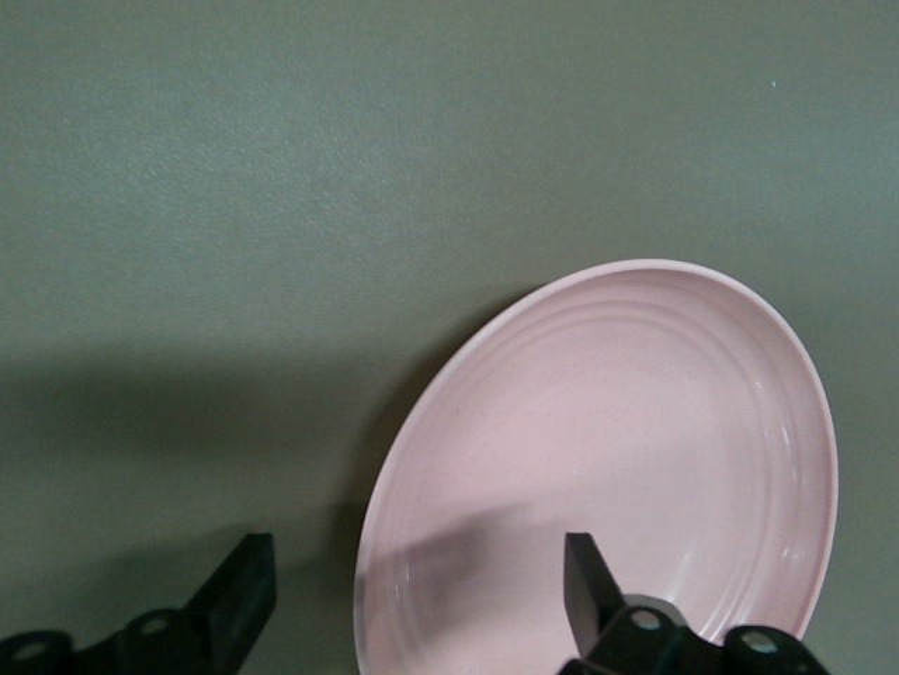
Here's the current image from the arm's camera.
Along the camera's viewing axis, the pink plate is 21.0 centimetres out.
